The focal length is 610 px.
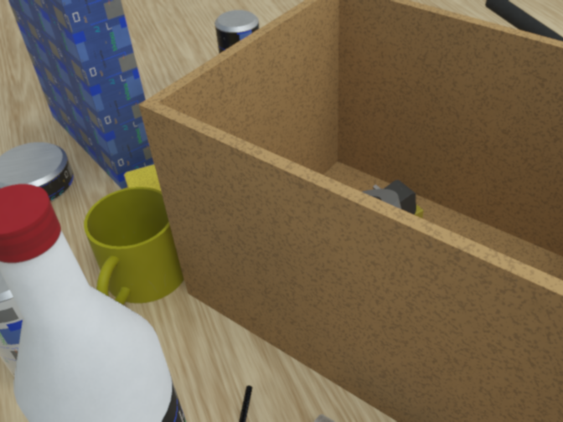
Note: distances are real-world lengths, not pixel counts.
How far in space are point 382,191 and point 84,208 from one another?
34.3 cm

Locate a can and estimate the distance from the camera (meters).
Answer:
(34, 168), 0.703 meters

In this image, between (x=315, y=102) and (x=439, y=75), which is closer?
(x=439, y=75)

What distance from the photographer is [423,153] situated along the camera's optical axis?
641mm

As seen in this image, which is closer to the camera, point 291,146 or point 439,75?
point 439,75

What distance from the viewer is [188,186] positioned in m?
0.477

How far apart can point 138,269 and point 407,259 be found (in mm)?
289

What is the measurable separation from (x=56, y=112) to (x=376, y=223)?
58.1 cm

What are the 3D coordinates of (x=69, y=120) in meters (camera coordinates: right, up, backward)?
(-0.260, 0.112, -0.766)

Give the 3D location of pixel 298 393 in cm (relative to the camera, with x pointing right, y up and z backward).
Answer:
(1.5, -15.5, -51.7)

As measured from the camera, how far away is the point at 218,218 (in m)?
0.479

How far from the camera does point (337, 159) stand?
28.80 inches

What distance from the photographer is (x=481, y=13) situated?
1.001m

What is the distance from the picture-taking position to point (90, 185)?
0.731 meters

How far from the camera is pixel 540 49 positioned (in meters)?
0.495

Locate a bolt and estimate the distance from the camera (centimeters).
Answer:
(245, 403), 50.5 centimeters

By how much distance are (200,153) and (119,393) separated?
18.7 centimetres

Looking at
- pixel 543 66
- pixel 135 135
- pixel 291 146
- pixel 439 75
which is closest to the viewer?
pixel 543 66

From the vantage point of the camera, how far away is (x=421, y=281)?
36.8 centimetres

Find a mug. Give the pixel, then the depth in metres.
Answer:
[140,262], 0.560 metres
